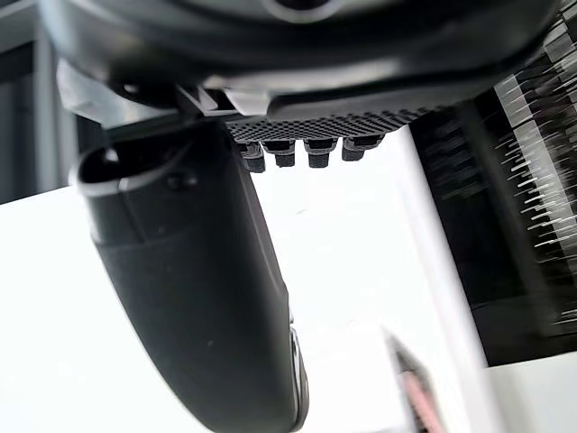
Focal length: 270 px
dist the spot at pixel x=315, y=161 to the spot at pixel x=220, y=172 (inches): 4
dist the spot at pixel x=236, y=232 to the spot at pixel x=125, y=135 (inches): 1
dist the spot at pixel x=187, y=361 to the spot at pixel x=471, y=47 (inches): 3
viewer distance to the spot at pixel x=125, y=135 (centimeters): 5
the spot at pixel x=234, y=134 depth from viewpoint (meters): 0.08
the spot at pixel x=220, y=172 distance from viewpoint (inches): 2
